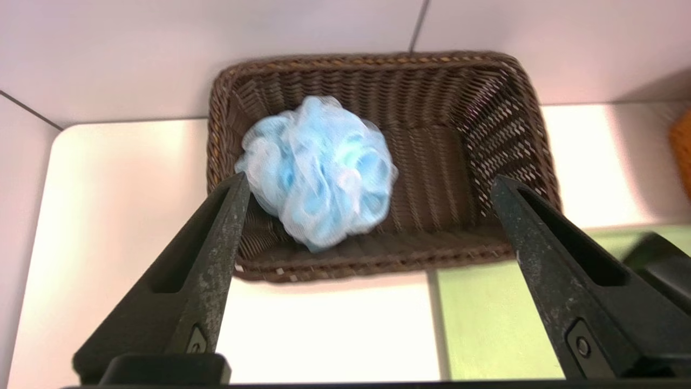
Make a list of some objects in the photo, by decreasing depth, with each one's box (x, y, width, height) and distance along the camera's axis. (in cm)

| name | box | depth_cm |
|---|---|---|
| brown wicker basket | [207, 52, 353, 230] | 41.9 |
| orange object | [669, 110, 22, 88] | 41.8 |
| green mat | [437, 226, 254, 154] | 36.2 |
| blue mesh bath sponge | [235, 96, 162, 156] | 29.6 |

